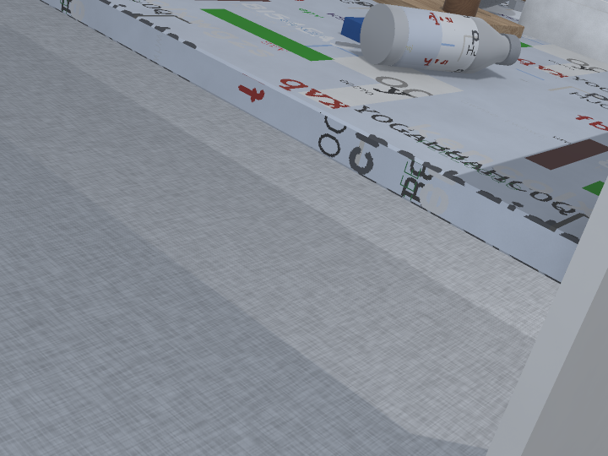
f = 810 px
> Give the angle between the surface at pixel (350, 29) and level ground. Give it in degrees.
90 degrees
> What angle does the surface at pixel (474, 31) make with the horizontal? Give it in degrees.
47 degrees
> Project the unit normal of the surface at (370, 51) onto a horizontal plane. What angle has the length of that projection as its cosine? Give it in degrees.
0 degrees
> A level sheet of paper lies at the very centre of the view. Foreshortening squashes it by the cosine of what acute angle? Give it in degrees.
64 degrees
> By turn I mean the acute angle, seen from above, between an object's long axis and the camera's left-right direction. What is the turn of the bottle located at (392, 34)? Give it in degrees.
28 degrees
